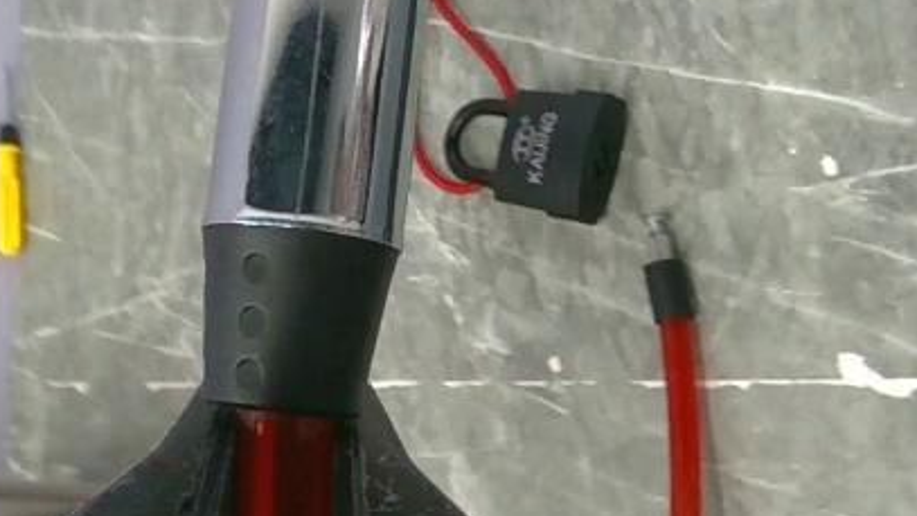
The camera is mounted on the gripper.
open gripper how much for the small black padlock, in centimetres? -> 5.0
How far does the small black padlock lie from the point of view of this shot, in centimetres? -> 42.6
